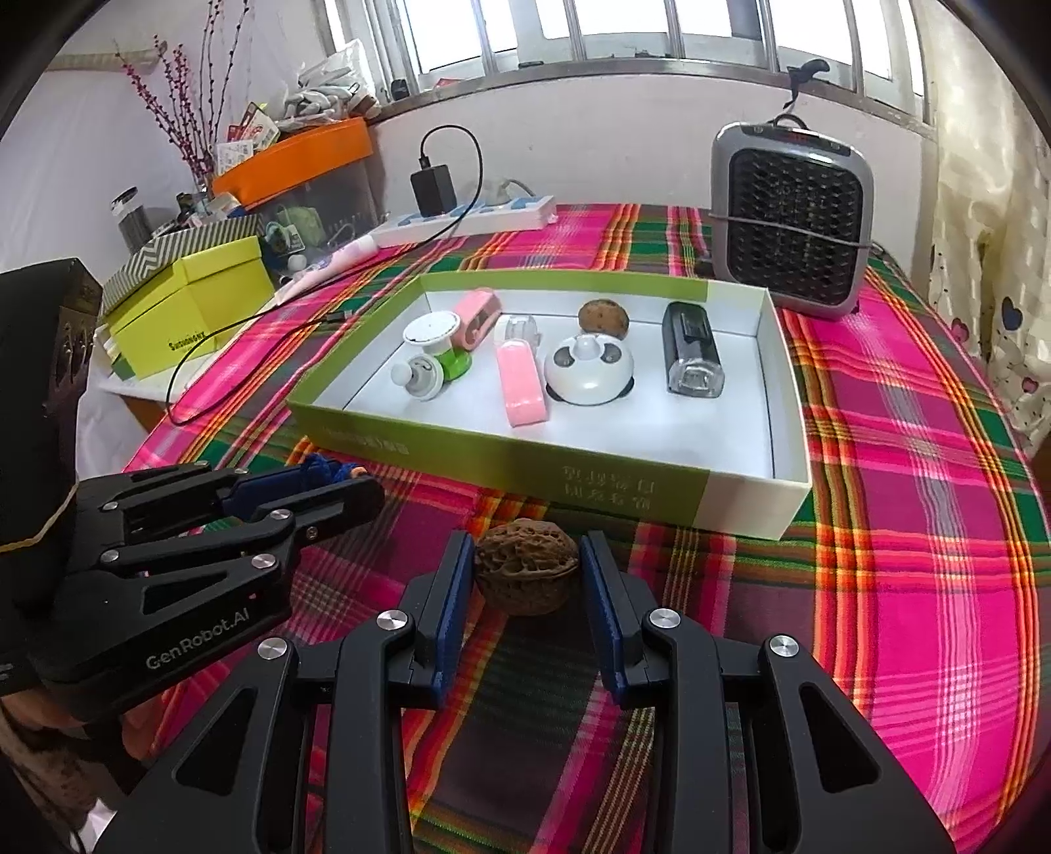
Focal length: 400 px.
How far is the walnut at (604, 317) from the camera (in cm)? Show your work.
True span ≈ 2.9 cm
Edge pixels: (579, 312), (629, 322)
Span in pixels = √((629 − 579)² + (322 − 312)²) = 51 px
Depth = focal length × true span ÷ span in pixels = 400 × 2.9 ÷ 51 = 22.7 cm
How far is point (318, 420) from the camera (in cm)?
18.2
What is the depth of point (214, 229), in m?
0.354
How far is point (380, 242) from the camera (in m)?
0.481
